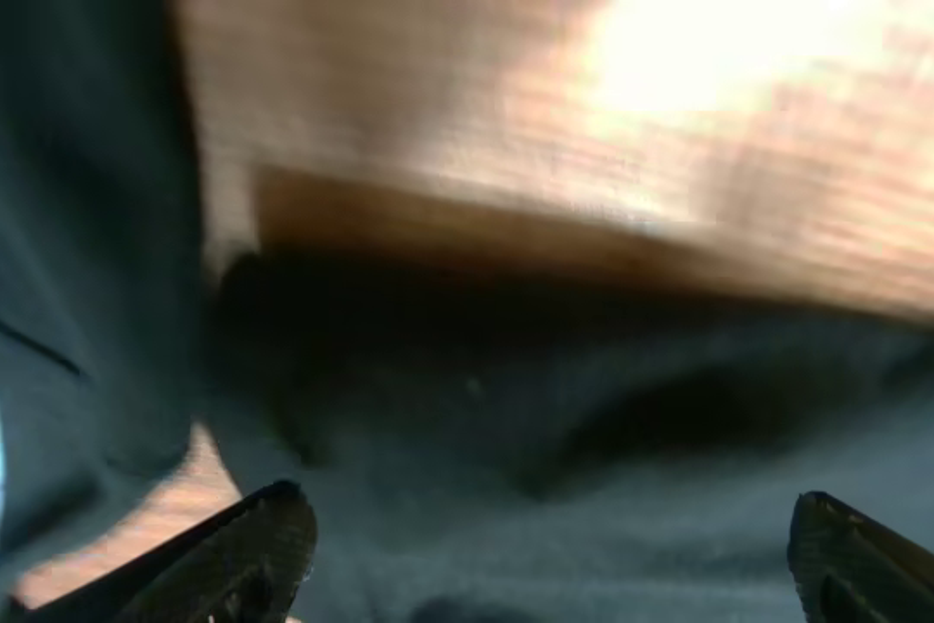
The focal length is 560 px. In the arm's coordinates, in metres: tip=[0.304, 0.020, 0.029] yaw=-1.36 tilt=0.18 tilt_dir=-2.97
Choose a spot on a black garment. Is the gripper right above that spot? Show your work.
Black garment: pixel (97, 208)
Spot straight below the gripper: (549, 373)
Gap right in the image ≈ -0.080 m
Gap up in the image ≈ 0.039 m
Image right, in the arm's axes = (cos(yaw), sin(yaw)) = (cos(-1.36), sin(-1.36)) = (0.209, -0.978)
Image up, in the arm's axes = (-sin(yaw), cos(yaw)) = (0.978, 0.209)
Move = gap right * image right + gap up * image up = -0.080 * (0.209, -0.978) + 0.039 * (0.978, 0.209) = (0.021, 0.086) m
Target = tip + move = (0.304, 0.020) + (0.021, 0.086) = (0.325, 0.106) m
Distance to move = sqrt(0.021^2 + 0.086^2) = 0.089 m
Lined up (within 0.02 m)? 0.089 >= 0.02, so no
